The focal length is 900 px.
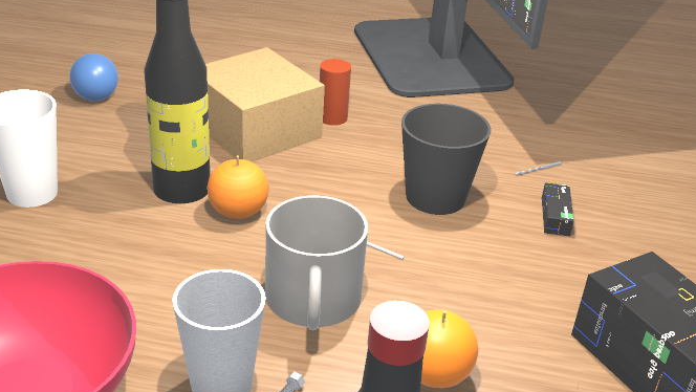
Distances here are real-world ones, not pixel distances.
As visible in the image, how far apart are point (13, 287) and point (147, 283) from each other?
0.123 m

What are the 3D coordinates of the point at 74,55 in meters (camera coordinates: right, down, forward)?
(-0.361, -0.187, 1.185)

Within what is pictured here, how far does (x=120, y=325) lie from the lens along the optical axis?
2.334ft

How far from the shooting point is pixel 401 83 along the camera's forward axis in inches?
45.38

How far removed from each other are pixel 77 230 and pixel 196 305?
0.777 feet

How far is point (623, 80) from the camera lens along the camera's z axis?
1221mm

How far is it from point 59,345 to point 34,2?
74.8 cm

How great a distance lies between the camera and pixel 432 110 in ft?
3.103

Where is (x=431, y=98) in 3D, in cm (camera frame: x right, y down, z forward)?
(10.5, -12.4, 114.6)

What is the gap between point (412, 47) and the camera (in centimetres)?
124.3

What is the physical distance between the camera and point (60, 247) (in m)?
0.849

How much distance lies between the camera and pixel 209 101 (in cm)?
100.6

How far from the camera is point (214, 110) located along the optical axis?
1.003m

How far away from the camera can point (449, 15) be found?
1.184 meters

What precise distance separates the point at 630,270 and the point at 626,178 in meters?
0.277

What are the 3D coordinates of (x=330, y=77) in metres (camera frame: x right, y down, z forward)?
(-0.020, -0.137, 1.039)

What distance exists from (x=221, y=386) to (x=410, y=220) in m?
0.314
